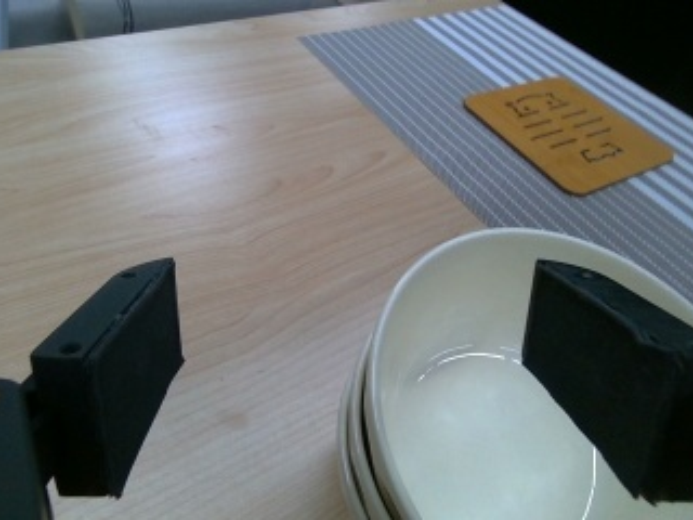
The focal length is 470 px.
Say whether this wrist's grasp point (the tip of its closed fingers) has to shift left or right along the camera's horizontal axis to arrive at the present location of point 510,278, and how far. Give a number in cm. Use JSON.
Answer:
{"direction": "right", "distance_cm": 5.7}

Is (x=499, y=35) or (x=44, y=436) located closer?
(x=44, y=436)

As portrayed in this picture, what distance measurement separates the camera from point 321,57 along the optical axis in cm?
46.1

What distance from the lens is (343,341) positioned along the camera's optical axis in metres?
0.26

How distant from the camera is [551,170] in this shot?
1.276ft

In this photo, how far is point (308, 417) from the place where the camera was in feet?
0.76

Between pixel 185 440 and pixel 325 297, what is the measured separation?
0.11m

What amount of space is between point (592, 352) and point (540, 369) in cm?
1.4

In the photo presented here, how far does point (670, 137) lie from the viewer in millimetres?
459

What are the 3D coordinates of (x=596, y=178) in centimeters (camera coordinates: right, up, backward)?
(20.0, 6.5, -39.2)

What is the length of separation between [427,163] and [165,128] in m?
0.21

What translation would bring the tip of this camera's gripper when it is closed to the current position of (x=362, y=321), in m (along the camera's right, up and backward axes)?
(0.007, -0.029, -0.160)

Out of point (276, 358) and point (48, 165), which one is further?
point (48, 165)

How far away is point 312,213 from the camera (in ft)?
1.05

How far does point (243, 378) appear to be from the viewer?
0.780 ft

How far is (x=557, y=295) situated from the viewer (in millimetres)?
90

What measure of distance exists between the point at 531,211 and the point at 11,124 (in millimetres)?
393

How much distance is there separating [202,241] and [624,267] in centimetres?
22.3

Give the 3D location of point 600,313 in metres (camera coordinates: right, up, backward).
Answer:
(0.041, -0.009, -0.080)

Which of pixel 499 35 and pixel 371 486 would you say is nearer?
pixel 371 486

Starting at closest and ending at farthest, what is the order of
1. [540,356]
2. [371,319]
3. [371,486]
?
[540,356]
[371,486]
[371,319]

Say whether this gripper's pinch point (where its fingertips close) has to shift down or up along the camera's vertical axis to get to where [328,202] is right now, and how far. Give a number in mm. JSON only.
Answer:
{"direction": "up", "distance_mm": 47}

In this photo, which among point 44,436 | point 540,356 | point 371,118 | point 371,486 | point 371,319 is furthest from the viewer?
point 371,118

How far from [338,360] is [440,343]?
0.289 feet

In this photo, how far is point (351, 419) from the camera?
0.485 ft

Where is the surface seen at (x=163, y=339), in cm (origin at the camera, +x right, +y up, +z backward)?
(-3.4, -1.5, -8.5)

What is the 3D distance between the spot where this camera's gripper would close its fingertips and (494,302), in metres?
0.09
